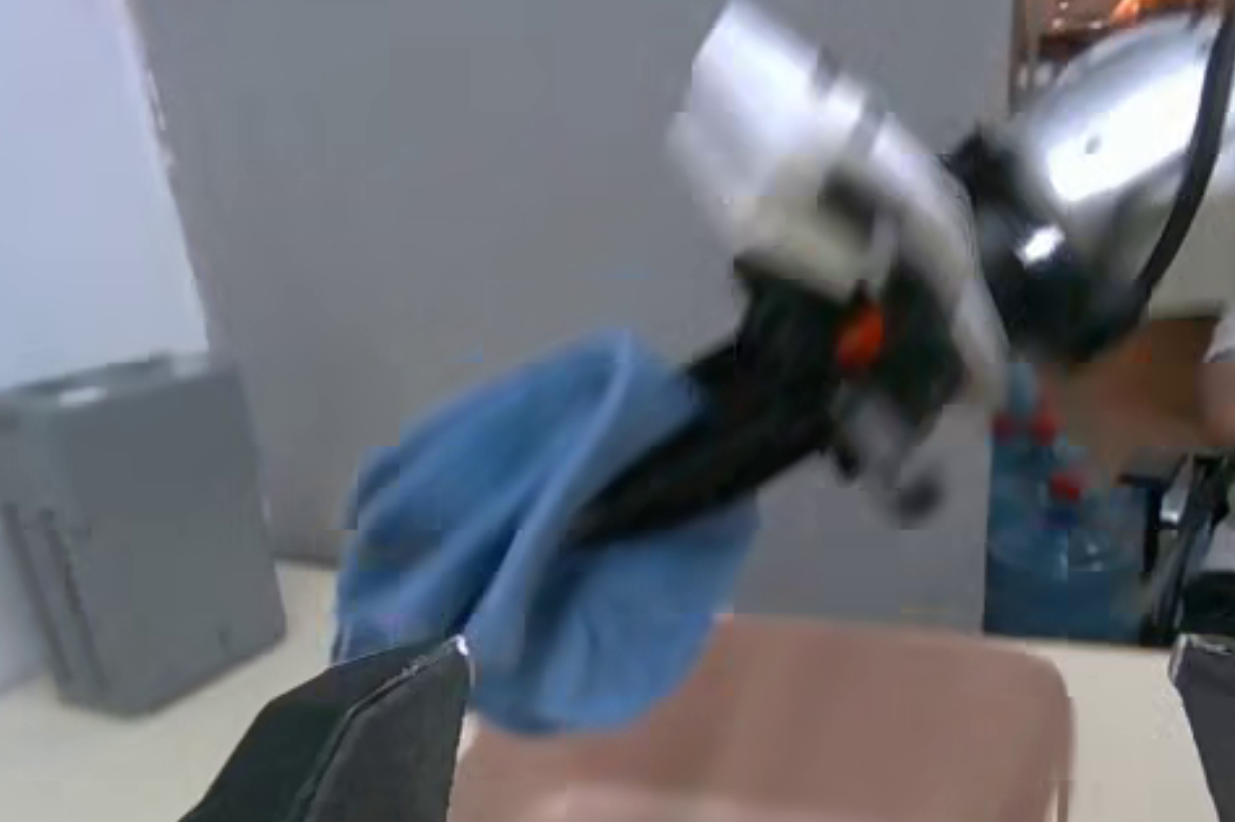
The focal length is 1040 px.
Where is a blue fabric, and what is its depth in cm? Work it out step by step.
Position in the image: (580, 635)
Opposite edges: (378, 454), (728, 597)
Size in the image = sqrt((728 - 378)^2 + (597 - 454)^2) = 378 px
Physical size ≈ 9.2 cm
Depth = focal length * physical size / size in the image = 1040 * 9.2 / 378 = 25.3 cm
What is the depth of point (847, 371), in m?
0.25
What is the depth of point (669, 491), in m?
0.25
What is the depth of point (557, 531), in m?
0.24
